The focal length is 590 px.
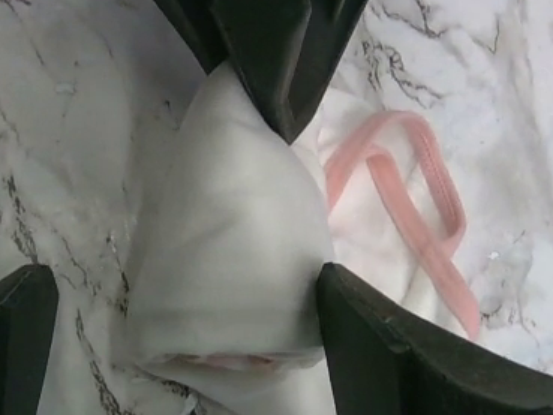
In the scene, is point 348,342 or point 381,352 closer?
point 381,352

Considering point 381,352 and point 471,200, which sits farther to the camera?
point 471,200

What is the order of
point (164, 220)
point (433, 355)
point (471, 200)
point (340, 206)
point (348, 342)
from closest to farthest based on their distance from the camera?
point (433, 355) → point (348, 342) → point (164, 220) → point (340, 206) → point (471, 200)

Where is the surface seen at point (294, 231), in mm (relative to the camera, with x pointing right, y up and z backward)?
(4, -6, -145)

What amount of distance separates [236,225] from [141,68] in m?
0.065

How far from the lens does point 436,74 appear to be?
8.69 inches

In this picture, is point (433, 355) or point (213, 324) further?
point (213, 324)

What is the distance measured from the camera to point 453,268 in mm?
206

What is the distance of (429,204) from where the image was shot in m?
0.208

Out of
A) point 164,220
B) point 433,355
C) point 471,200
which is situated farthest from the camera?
point 471,200

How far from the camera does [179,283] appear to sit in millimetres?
135

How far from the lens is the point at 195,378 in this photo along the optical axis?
6.04 inches

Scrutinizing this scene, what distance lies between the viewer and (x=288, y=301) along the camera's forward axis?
140 millimetres

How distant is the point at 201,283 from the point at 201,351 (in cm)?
1.5

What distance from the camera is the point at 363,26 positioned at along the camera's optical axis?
0.691 ft

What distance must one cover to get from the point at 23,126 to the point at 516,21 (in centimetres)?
19.4

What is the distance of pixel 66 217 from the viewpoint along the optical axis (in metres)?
0.154

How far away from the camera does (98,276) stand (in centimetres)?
15.5

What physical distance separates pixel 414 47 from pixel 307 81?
87mm

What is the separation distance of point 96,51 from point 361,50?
0.092 m

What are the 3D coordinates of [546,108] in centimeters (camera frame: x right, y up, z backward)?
(10.5, 3.9, -24.2)

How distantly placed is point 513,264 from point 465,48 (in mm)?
82

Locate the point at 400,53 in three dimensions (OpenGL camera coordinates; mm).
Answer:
(44, 55, -216)
